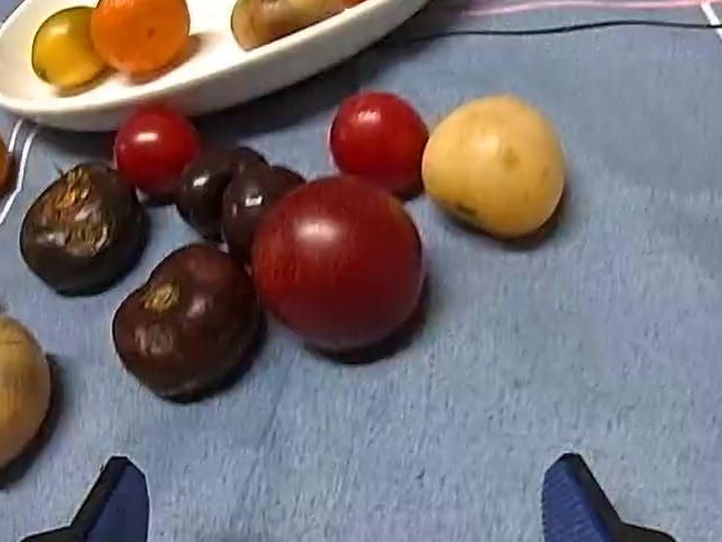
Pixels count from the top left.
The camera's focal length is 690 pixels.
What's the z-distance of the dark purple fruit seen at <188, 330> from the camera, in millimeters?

165 mm

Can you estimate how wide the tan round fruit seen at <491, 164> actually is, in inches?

1.5 in

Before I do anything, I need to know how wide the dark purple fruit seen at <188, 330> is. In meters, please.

0.039 m

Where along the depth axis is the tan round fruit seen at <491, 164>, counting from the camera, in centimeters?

16.8 cm

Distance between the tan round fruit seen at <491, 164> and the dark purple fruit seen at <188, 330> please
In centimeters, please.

8.6 cm

